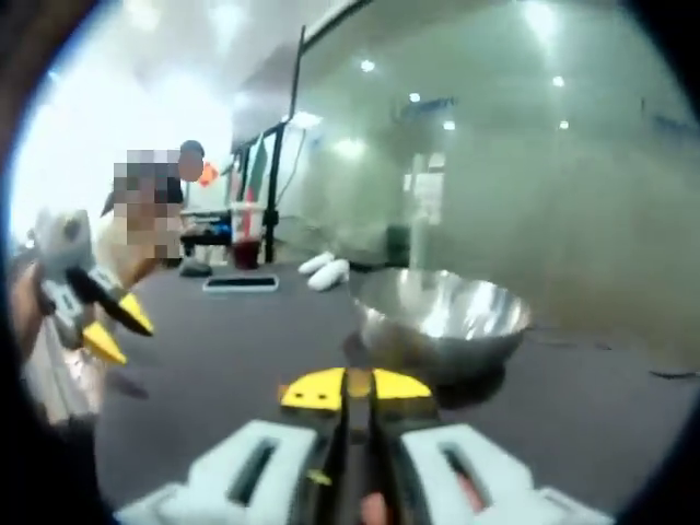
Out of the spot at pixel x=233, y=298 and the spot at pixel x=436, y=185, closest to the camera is the spot at pixel x=233, y=298.
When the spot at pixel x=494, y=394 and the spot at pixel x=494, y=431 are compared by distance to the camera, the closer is the spot at pixel x=494, y=431.
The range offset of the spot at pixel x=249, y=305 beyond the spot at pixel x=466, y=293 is 7.2 cm.
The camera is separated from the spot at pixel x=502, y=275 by 48.0 cm.
